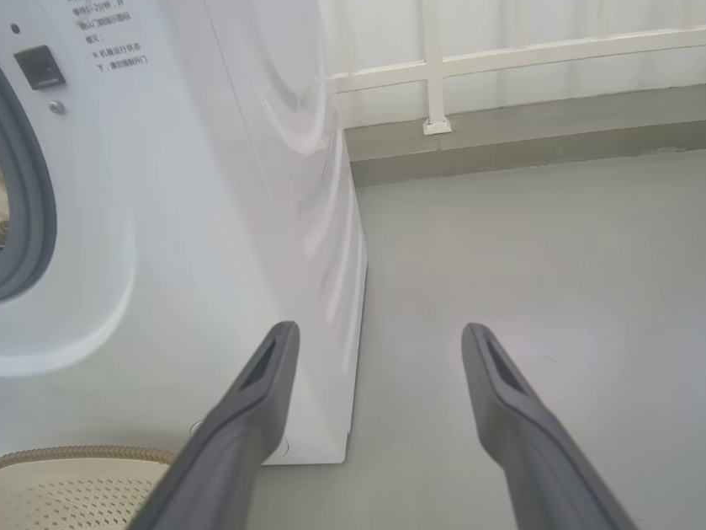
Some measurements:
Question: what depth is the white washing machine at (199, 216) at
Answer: Maybe 288 mm.

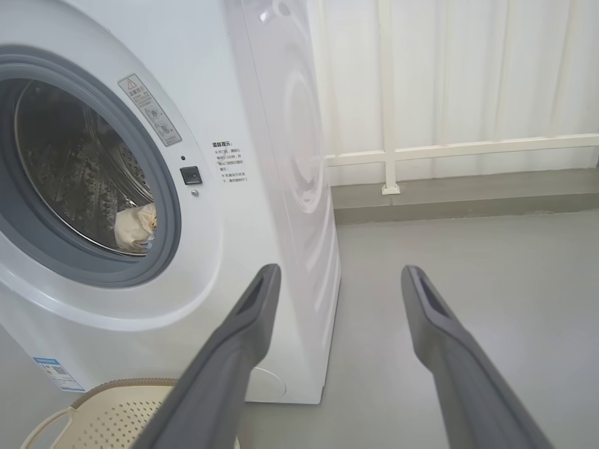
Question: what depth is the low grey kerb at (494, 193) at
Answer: Maybe 1131 mm.

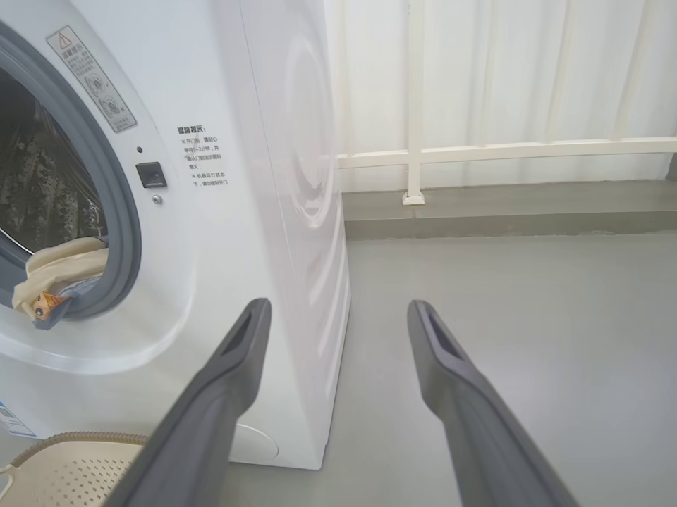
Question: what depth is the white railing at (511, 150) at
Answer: Maybe 1144 mm.

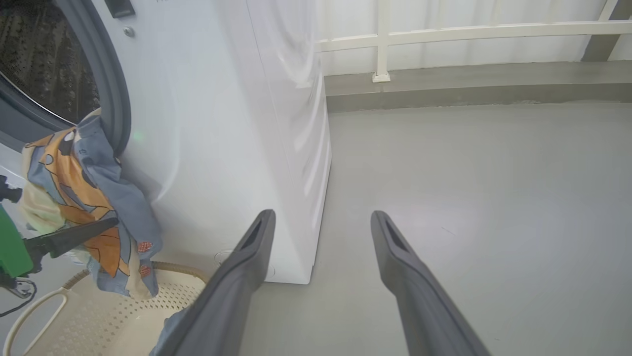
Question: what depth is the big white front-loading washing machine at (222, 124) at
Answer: Maybe 243 mm.

